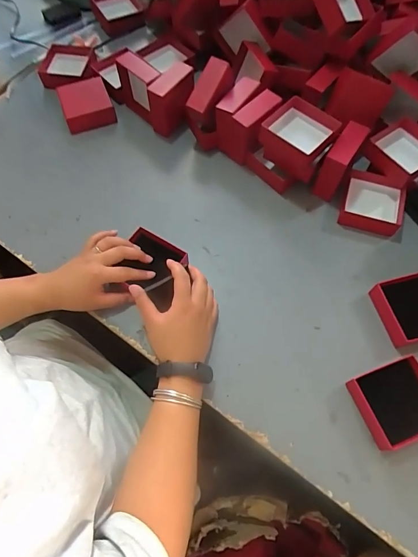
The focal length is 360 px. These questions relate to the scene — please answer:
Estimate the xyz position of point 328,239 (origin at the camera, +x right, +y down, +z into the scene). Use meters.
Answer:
(0.191, -0.061, 0.581)

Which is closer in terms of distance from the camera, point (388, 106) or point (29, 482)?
point (29, 482)

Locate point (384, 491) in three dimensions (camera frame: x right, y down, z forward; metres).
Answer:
(0.207, 0.252, 0.431)

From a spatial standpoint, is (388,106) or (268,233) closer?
(268,233)

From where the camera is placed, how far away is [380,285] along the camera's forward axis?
51.6cm

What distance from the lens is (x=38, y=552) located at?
0.754 feet

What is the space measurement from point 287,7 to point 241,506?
804mm

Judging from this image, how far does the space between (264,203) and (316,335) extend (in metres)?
0.237

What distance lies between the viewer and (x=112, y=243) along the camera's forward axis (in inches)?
20.20

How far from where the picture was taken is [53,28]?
0.807 metres

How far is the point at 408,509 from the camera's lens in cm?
42.5

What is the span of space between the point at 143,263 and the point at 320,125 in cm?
35.4

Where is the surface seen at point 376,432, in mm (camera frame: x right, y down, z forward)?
(205, 190, 448)

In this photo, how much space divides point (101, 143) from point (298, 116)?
1.204 feet

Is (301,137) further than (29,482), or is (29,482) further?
(301,137)

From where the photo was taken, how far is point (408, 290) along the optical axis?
531 millimetres

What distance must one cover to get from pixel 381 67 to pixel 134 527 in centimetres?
77.8

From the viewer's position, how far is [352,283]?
553 mm

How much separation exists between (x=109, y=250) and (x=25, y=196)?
0.788ft

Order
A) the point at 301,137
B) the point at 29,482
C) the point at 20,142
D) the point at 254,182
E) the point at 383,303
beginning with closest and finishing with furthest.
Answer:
the point at 29,482, the point at 383,303, the point at 301,137, the point at 254,182, the point at 20,142

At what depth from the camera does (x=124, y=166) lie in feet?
2.210

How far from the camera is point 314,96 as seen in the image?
25.21 inches

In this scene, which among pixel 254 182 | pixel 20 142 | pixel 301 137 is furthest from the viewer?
pixel 20 142
